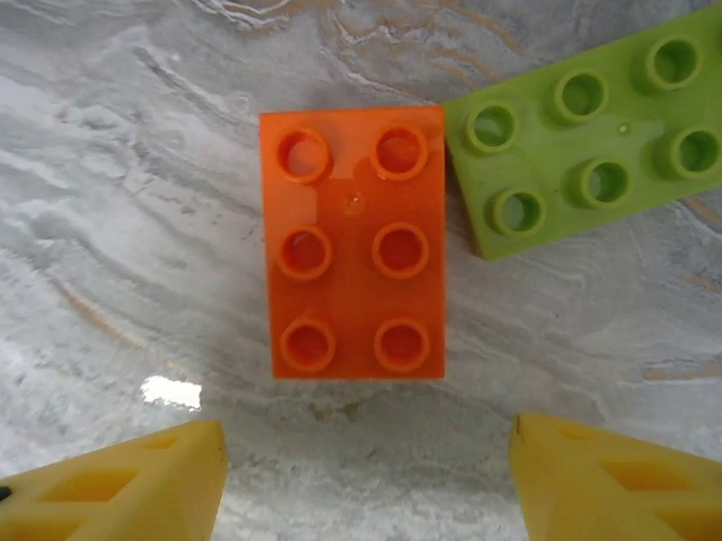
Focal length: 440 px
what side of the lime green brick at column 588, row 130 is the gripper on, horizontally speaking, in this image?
Left
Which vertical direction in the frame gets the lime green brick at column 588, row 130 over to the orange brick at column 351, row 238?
Down
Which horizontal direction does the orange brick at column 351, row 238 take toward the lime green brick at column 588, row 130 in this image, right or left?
Right
